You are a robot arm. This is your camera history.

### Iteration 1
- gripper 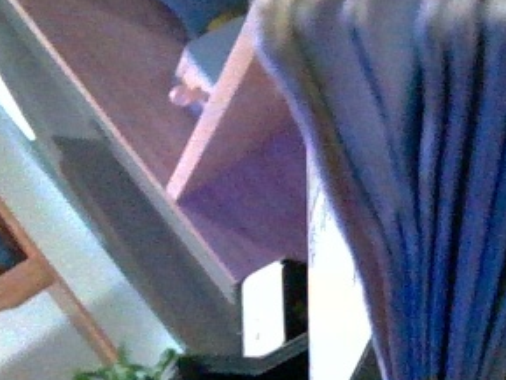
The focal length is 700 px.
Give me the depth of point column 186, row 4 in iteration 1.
78.5 centimetres.

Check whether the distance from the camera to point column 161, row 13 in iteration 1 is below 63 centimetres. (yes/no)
No.


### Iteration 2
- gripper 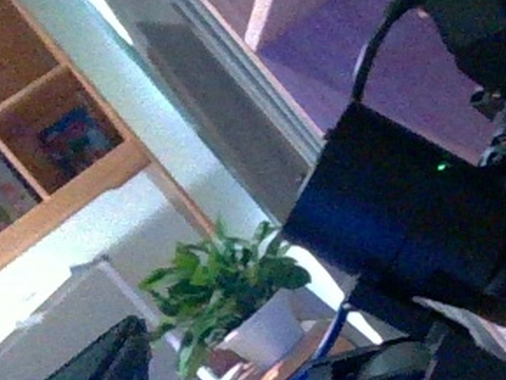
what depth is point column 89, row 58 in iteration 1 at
77.0 centimetres.

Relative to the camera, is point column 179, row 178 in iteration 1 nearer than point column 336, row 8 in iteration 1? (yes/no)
No.

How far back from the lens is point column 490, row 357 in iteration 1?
6.1 centimetres.

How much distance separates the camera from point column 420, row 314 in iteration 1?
6.1 centimetres.

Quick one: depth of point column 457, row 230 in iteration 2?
23.7 centimetres.

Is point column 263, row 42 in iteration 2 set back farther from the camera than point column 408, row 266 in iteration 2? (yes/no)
Yes.

